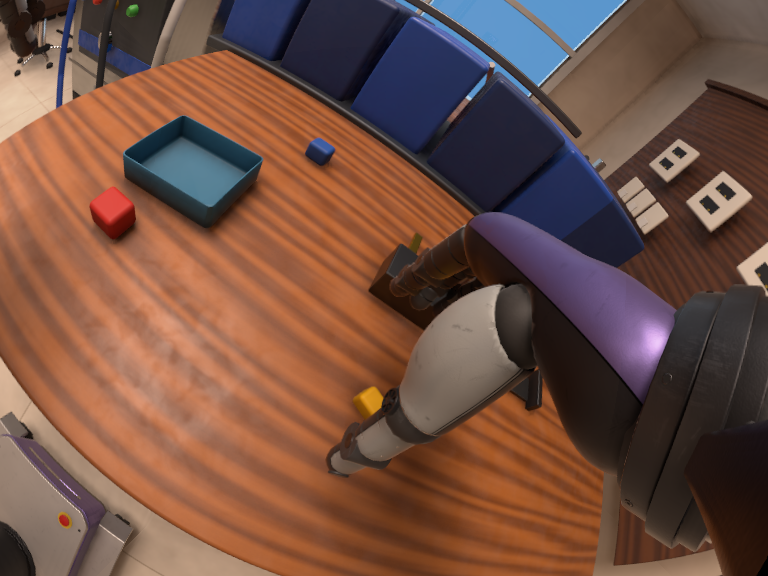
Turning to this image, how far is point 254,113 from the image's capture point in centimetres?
57.2

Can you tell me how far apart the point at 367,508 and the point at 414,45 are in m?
0.919

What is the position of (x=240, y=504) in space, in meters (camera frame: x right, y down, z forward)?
(-0.154, 0.232, 0.247)

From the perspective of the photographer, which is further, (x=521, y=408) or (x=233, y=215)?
(x=521, y=408)

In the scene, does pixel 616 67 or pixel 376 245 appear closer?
pixel 376 245

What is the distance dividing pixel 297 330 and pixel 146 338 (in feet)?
0.647

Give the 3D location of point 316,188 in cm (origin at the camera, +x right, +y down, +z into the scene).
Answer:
(-12.7, -18.8, 55.1)

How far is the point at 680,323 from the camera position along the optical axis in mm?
60

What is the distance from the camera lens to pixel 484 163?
75.4cm

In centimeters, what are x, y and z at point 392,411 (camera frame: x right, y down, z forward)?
(0.5, 6.7, 15.8)

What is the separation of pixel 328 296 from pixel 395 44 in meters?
0.649

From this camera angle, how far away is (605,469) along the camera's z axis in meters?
0.078

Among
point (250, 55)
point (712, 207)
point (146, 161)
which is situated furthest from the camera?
point (712, 207)

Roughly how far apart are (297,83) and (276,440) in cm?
86.5

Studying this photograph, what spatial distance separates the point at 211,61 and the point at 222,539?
1.024 m

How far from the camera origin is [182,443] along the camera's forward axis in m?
0.249

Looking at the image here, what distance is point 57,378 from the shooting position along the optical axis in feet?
0.620

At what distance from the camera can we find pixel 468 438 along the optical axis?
447 millimetres

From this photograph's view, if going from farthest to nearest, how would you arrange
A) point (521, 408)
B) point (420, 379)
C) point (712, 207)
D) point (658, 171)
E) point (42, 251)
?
1. point (658, 171)
2. point (712, 207)
3. point (521, 408)
4. point (42, 251)
5. point (420, 379)

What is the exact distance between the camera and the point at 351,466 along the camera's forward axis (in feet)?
0.652

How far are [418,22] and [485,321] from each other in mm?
781

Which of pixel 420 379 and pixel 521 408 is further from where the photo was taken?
pixel 521 408

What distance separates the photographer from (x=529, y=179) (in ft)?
2.567
